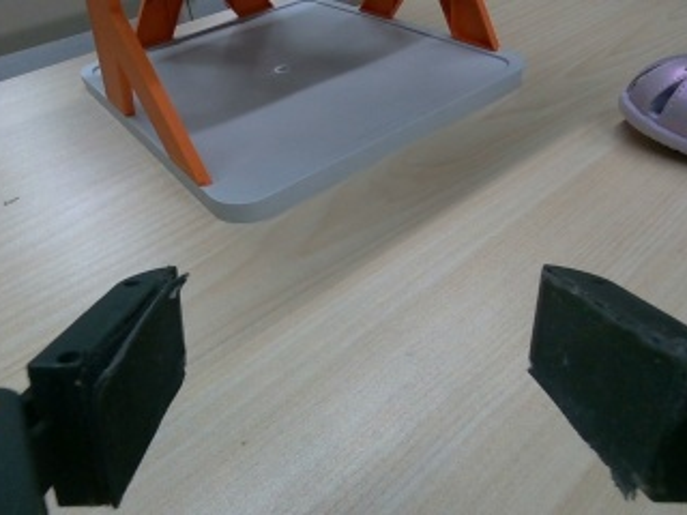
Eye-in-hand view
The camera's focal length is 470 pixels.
The depth of the point at x=241, y=146 is 261 millimeters.
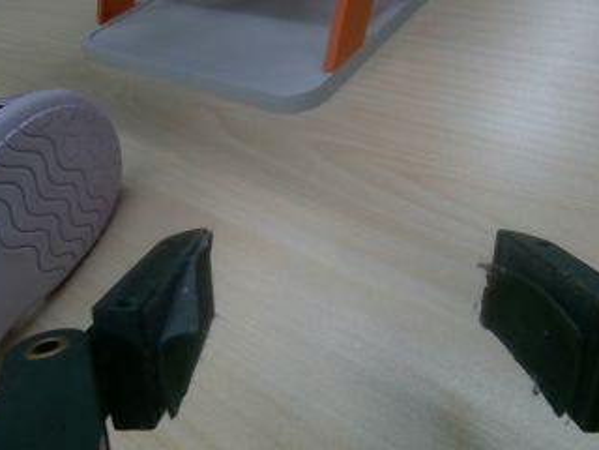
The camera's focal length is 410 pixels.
The depth of the point at x=523, y=117 is 201 millimeters.
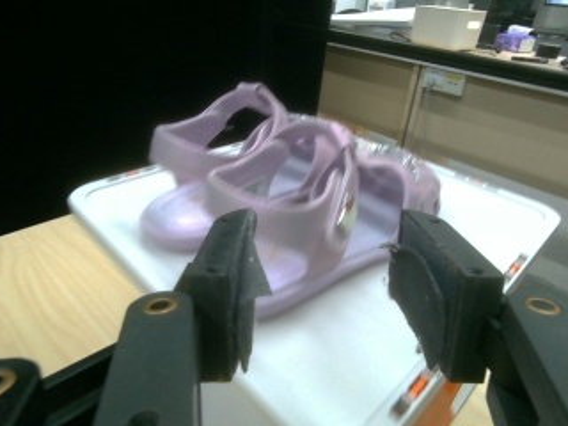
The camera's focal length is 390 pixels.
The depth of the point at x=126, y=219 is 232 millimeters.
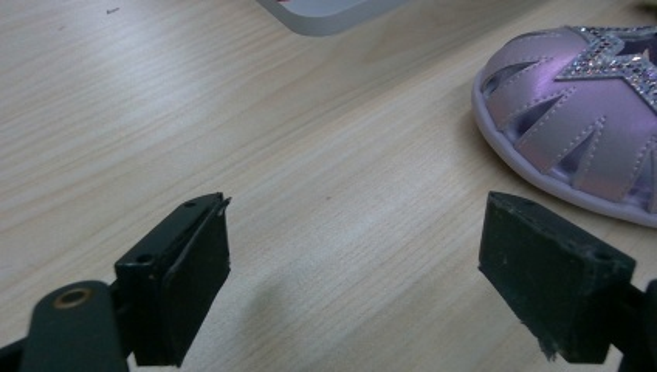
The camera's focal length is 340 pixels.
The depth of the point at x=247, y=347 is 104 millimeters.
